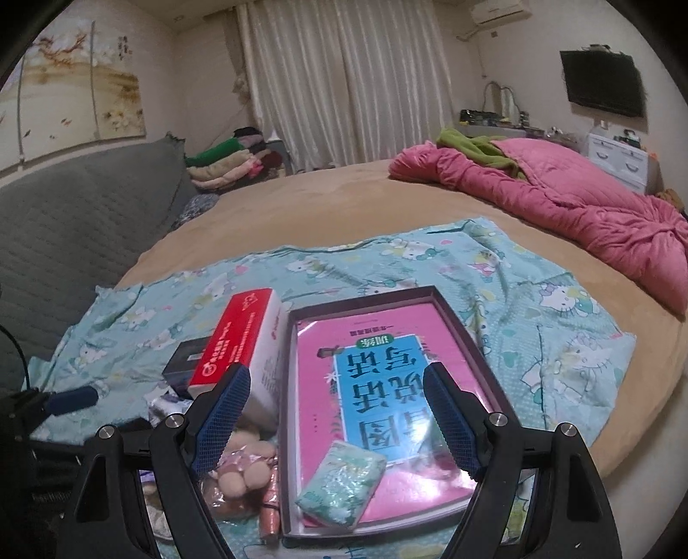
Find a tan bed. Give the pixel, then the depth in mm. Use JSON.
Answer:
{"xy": [327, 202], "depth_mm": 940}

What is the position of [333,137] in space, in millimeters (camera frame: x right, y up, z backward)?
(-65, 1640, -2430)

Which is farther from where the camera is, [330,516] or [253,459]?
[253,459]

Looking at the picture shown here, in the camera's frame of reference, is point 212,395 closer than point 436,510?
Yes

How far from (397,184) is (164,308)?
3.169ft

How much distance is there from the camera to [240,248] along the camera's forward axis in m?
0.708

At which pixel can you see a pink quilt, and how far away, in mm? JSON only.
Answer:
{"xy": [559, 202], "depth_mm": 488}

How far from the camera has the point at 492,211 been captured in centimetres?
67.4

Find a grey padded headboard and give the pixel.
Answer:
(78, 228)

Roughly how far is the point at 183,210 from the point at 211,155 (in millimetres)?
568

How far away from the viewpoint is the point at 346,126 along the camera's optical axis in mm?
2385

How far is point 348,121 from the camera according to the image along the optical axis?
2353 mm

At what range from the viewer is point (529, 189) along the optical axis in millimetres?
590

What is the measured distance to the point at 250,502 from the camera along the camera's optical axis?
175 millimetres

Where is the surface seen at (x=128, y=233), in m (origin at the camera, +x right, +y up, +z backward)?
(-0.920, 0.266, -0.870)

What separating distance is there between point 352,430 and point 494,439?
210 millimetres

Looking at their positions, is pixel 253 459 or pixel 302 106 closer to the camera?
pixel 253 459

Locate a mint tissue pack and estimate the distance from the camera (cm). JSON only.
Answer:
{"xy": [340, 482], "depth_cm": 17.7}

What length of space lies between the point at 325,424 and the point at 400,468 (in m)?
0.092

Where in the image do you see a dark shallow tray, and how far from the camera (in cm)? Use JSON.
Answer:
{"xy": [456, 318], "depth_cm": 32.0}

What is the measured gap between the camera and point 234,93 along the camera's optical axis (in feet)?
6.539

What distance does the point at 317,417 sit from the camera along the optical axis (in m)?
0.267
